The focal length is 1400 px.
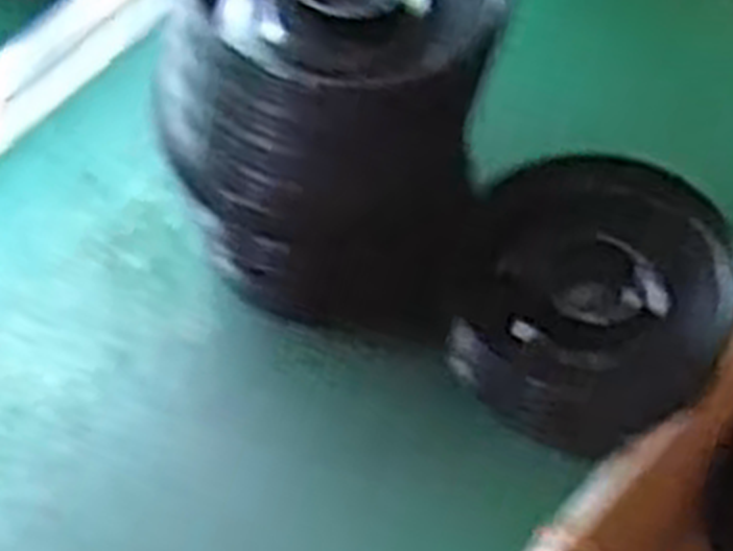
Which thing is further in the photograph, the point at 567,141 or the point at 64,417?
the point at 567,141

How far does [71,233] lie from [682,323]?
279mm

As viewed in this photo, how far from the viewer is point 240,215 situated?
0.586 metres

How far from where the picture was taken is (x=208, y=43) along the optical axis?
1.776 feet

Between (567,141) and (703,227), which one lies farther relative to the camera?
(567,141)

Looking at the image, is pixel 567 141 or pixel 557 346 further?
pixel 567 141

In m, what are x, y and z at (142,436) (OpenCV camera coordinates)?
(-0.098, 0.070, 0.605)

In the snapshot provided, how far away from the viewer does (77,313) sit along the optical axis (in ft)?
2.050

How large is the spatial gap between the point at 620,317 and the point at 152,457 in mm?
211

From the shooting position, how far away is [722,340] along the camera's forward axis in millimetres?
590

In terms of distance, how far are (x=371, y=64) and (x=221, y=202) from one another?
0.301ft

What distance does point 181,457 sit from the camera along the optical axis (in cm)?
61.9

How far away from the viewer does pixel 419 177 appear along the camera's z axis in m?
0.635

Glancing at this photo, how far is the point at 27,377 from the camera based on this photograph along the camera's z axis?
0.607 m

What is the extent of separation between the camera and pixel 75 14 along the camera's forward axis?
2.310ft

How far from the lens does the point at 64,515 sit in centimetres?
58.2

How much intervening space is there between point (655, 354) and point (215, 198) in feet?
0.647

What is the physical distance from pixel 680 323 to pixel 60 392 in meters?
0.268

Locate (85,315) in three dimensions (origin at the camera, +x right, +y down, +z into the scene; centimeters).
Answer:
(-12.7, 1.8, 62.5)

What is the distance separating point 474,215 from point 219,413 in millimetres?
145

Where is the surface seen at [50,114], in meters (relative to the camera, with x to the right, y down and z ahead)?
(-0.156, -0.079, 0.692)
